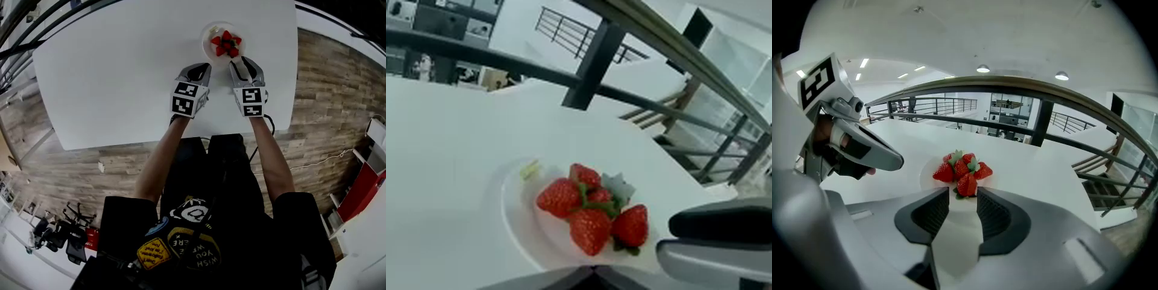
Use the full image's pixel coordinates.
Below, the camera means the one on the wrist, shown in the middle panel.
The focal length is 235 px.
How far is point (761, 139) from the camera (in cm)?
271.2
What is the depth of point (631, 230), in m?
0.192
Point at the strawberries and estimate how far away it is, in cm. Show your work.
Location: (594, 212)
Edges: (590, 209), (590, 254)
Size in the image = 254 - 209 = 45 px
Physical size: about 3.4 cm
Distance from the camera = focal length * physical size / size in the image = 235 * 3.4 / 45 = 17.8 cm
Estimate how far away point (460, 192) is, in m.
0.175
